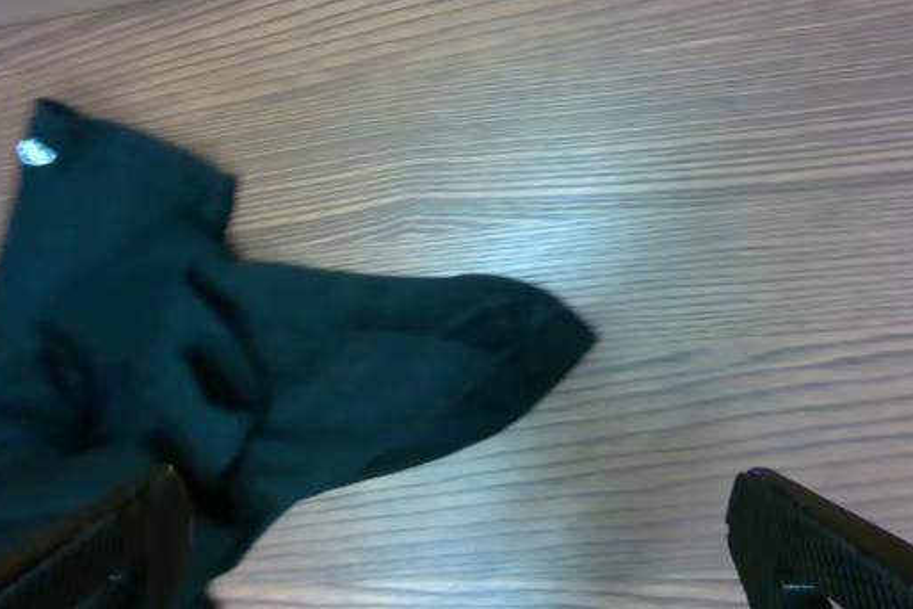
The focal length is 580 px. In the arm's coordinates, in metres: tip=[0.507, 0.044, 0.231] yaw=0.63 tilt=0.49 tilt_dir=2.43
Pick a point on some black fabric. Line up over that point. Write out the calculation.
Black fabric: pixel (290, 378)
Going straight down, the gripper lands at: (509, 370)
Error right in the picture: about -0.130 m
Error up in the picture: about -0.008 m
Picture right, in the arm's axes = (cos(yaw), sin(yaw)) = (cos(0.63), sin(0.63)) = (0.808, 0.589)
Picture up, in the arm's axes = (-sin(yaw), cos(yaw)) = (-0.589, 0.808)
Move = error right * picture right + error up * picture up = -0.130 * (0.808, 0.589) + (-0.008) * (-0.589, 0.808) = (-0.100, -0.083) m
Target = tip + move = (0.507, 0.044) + (-0.100, -0.083) = (0.407, -0.039) m
Length of the move = sqrt((-0.100)^2 + (-0.083)^2) = 0.130 m
Lined up already (within 0.02 m)? 0.130 >= 0.02, so no
